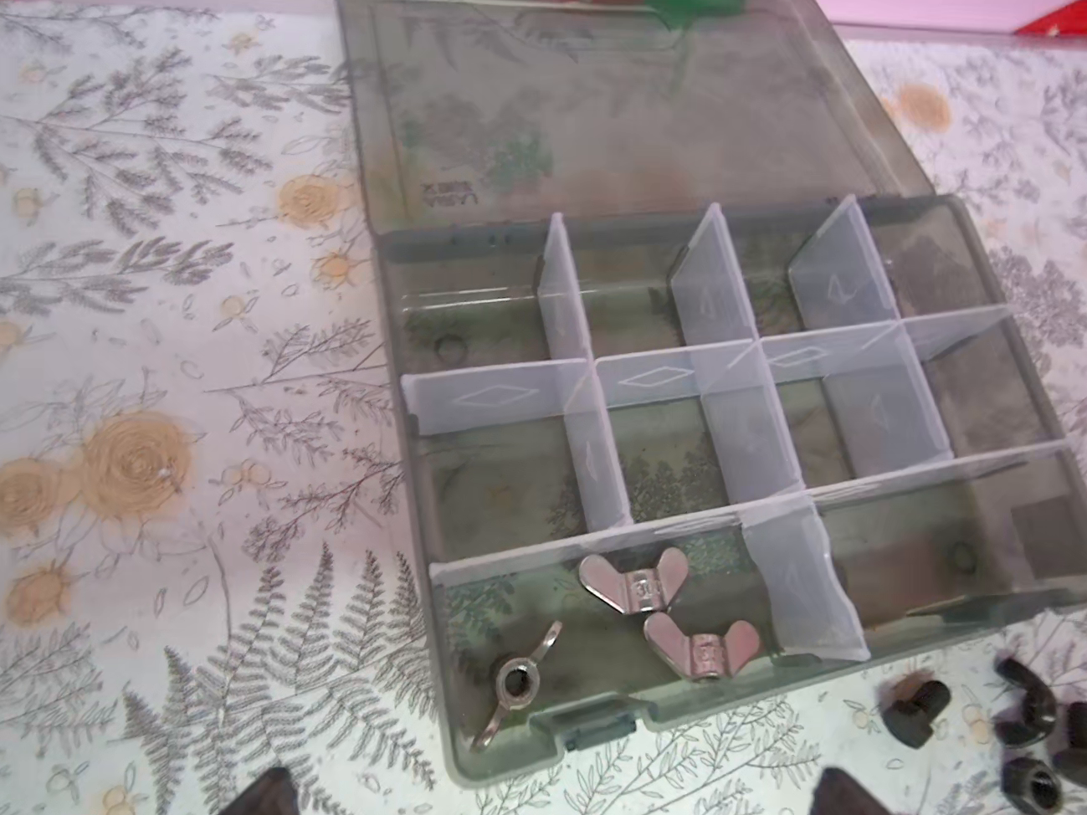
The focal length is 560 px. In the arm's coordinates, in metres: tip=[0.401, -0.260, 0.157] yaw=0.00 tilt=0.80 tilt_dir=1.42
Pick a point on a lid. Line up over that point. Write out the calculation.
Lid: pixel (588, 88)
Where the gripper would land: (497, 735)
Error right in the picture ≈ 0.044 m
Error up in the picture ≈ 0.328 m
Picture right, in the arm's axes = (cos(yaw), sin(yaw)) = (cos(0.00), sin(0.00)) = (1.000, 0.000)
Picture up, in the arm's axes = (-sin(yaw), cos(yaw)) = (0.000, 1.000)
Move = error right × picture right + error up × picture up = 0.044 × (1.000, 0.000) + 0.328 × (0.000, 1.000) = (0.044, 0.328) m
Goal = tip + move = (0.401, -0.260) + (0.044, 0.328) = (0.445, 0.068) m
Length of the move = √(0.044² + 0.328²) = 0.331 m
Lined up before the move (within 0.02 m)? 0.331 ≥ 0.02, so no
